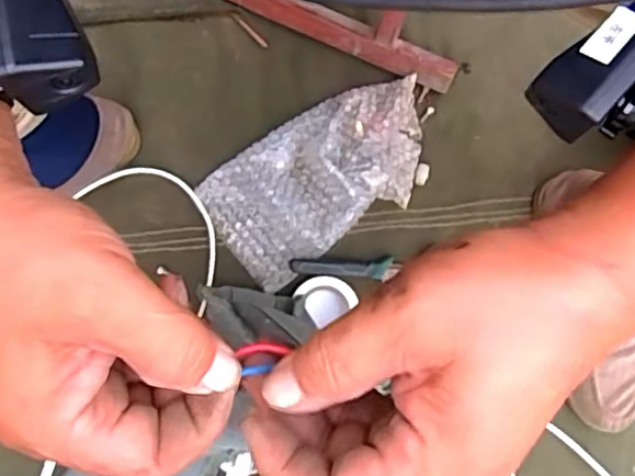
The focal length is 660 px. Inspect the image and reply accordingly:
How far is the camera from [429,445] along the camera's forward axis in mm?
207

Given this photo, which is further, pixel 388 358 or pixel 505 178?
pixel 505 178

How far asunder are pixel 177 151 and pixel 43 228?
0.534 m

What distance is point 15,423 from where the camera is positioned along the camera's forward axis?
21.3cm

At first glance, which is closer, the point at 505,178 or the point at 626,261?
the point at 626,261

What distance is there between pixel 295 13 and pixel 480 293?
586mm

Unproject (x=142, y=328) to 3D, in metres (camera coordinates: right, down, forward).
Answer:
(-0.055, 0.028, 0.210)

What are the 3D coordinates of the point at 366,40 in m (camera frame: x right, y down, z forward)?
(0.056, -0.224, 0.727)

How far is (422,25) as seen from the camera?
75.2 cm

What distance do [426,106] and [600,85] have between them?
507 mm

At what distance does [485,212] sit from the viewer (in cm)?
72.0

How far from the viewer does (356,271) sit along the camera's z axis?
2.275ft

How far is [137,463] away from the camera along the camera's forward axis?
0.742 feet

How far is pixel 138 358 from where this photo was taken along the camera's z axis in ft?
0.702

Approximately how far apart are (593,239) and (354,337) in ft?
0.280

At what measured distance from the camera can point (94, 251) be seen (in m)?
0.213

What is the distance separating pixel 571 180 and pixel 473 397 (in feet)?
1.749

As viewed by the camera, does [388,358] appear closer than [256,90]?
Yes

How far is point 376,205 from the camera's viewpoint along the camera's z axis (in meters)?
0.720

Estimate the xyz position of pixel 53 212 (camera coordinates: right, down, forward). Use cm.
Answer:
(-8.5, -0.9, 21.3)

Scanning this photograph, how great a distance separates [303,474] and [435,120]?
1.878ft
